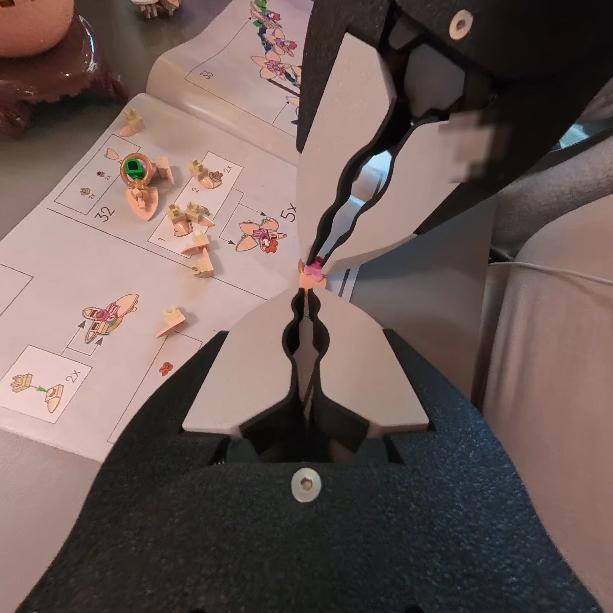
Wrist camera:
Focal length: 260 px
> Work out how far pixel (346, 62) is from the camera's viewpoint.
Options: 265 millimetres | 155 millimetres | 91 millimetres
91 millimetres
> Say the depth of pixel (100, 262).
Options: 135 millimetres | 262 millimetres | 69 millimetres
135 millimetres
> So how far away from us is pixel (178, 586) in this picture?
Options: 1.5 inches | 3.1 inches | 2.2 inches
1.5 inches
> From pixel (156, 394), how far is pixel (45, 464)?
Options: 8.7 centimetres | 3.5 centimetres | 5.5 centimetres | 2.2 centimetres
8.7 centimetres
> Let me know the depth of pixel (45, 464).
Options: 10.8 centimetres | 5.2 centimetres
10.8 centimetres
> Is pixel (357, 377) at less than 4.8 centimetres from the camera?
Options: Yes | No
No
